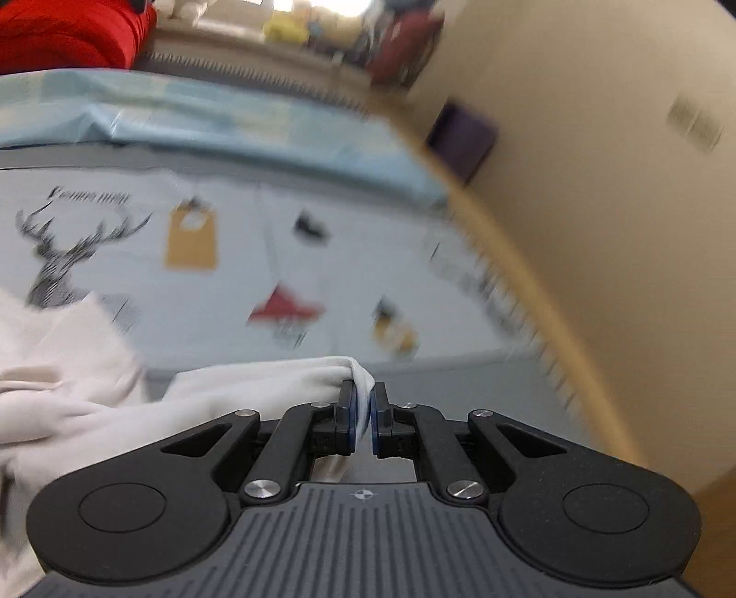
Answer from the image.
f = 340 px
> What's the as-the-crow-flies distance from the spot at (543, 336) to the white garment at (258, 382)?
55.0 centimetres
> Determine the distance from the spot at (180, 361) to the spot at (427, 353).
27.1 centimetres
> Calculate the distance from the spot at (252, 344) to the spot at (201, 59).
111.7 centimetres
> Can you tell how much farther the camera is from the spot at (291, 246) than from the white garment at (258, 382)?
27.3 centimetres
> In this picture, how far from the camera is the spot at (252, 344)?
30.0 centimetres
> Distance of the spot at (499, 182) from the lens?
112.3 centimetres
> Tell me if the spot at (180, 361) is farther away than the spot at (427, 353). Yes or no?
No
